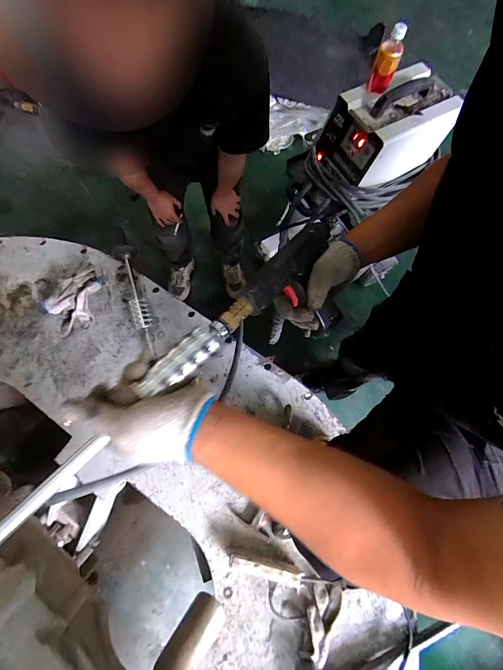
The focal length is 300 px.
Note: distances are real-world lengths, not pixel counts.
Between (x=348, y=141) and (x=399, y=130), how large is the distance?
129 mm

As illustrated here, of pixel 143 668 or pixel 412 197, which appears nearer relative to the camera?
pixel 412 197

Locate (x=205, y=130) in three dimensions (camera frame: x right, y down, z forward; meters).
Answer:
(-0.096, -0.429, 0.634)

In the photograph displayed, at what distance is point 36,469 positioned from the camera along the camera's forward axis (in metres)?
1.260

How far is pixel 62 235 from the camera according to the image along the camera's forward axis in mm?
1944

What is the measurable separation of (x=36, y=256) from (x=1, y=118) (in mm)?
1348

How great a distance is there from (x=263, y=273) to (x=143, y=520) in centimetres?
126.3

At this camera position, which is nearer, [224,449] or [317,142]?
[224,449]

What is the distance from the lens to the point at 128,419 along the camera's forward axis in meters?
0.283

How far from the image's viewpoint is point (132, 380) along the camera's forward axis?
0.321m

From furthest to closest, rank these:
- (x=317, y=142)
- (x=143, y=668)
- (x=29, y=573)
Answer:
(x=143, y=668), (x=317, y=142), (x=29, y=573)

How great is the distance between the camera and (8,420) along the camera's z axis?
51.91 inches

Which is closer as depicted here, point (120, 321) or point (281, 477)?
point (281, 477)

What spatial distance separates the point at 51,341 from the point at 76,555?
26.34 inches

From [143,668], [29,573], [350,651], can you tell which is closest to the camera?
[29,573]

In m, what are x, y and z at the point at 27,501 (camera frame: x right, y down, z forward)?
(-0.205, 0.152, 0.276)

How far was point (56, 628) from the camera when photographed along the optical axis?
1.349 feet

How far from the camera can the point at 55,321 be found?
0.933 meters

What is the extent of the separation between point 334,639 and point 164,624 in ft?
2.664

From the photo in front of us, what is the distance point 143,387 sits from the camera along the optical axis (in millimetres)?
322

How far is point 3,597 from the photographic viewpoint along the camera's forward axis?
1.252ft

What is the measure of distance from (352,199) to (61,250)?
0.955 metres

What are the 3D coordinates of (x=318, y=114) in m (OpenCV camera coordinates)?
(0.382, -1.262, 1.729)
